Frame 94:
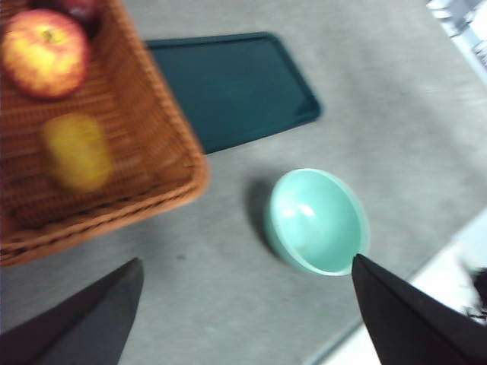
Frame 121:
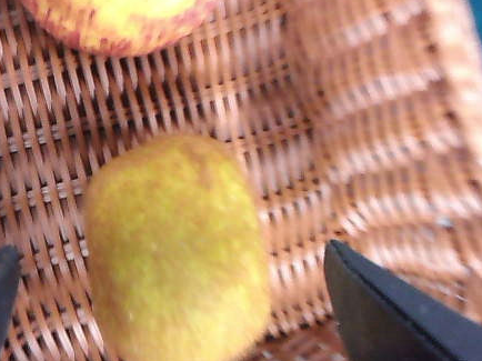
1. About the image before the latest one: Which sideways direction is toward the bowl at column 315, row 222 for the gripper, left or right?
right
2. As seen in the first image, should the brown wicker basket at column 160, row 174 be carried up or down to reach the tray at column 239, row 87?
up
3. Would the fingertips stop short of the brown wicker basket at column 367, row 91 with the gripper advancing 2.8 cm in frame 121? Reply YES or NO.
YES
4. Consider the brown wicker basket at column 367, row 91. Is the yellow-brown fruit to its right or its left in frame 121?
left
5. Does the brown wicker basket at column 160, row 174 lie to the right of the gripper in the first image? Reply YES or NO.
NO
